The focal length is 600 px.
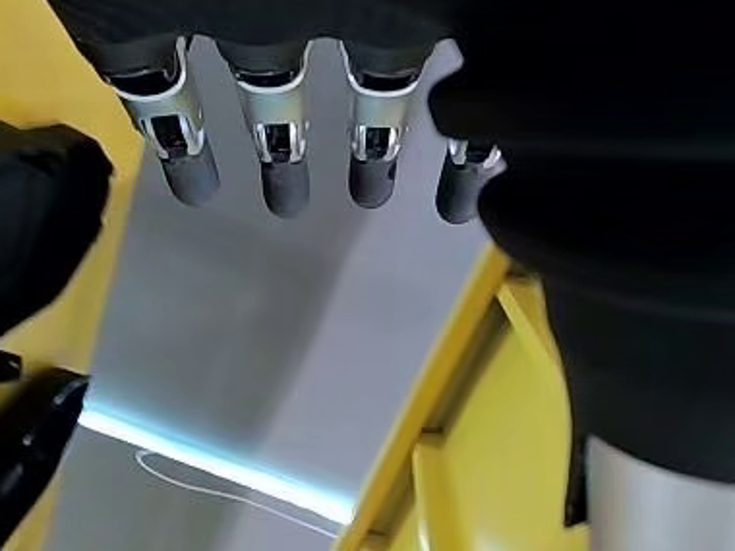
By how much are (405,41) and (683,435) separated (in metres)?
0.06

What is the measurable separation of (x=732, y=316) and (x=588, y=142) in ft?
0.07

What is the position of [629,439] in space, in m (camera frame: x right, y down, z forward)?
(0.030, 0.019, 0.071)

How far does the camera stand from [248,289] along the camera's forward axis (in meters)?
1.02

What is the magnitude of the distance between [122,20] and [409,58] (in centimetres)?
6.8

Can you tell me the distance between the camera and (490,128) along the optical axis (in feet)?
0.22

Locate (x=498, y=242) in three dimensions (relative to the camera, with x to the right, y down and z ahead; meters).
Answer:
(0.015, -0.004, 0.075)

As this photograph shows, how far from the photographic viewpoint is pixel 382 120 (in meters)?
0.17

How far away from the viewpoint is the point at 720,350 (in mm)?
62

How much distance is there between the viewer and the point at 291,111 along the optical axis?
0.551ft

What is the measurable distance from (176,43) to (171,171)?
0.153 ft

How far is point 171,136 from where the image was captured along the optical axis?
14.9 centimetres

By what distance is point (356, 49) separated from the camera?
0.14 meters

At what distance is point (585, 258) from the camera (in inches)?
2.54

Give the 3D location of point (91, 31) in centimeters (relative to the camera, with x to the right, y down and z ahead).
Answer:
(-4.2, -3.7, 9.3)

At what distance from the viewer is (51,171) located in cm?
33.4
